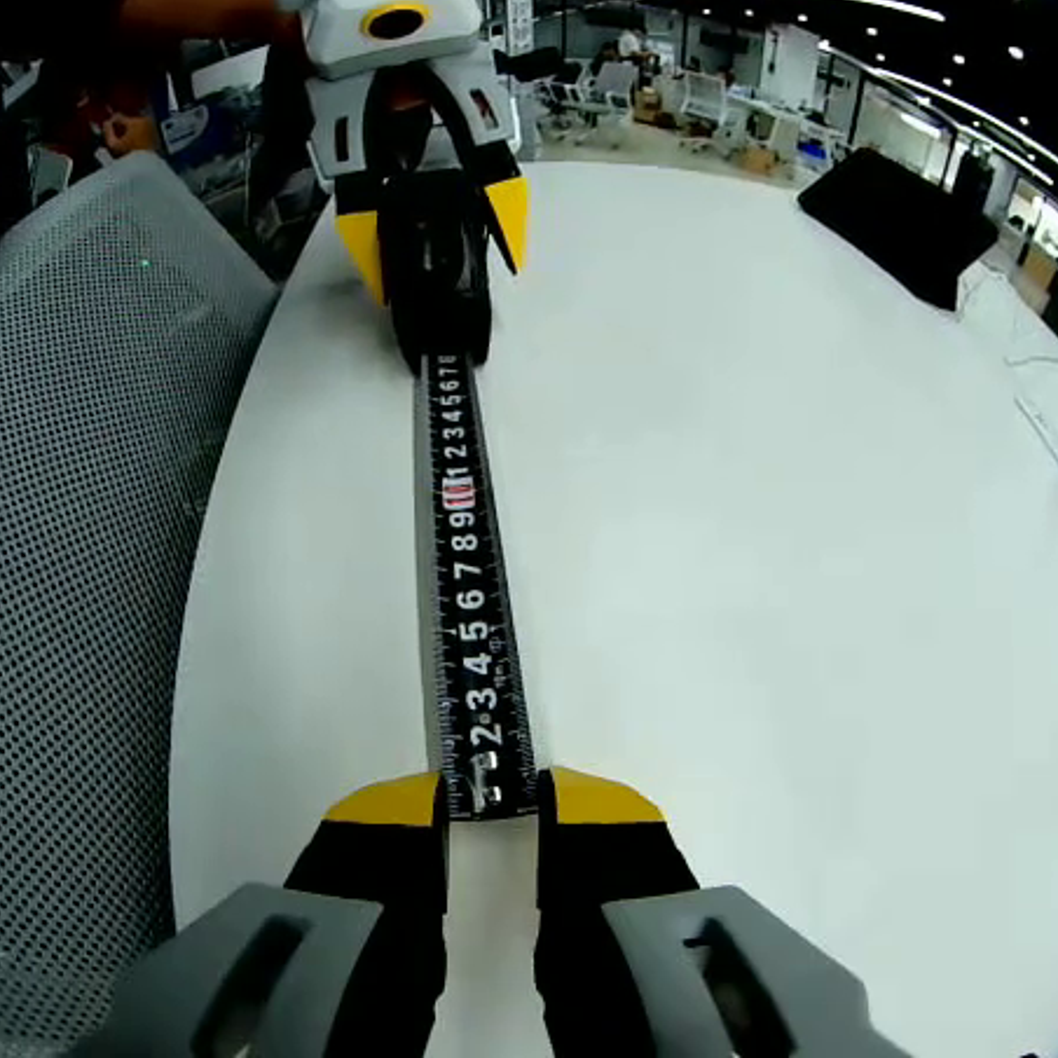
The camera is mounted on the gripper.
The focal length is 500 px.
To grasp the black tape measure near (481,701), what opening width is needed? 2.3 cm.
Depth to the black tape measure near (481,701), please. 12.7 cm.
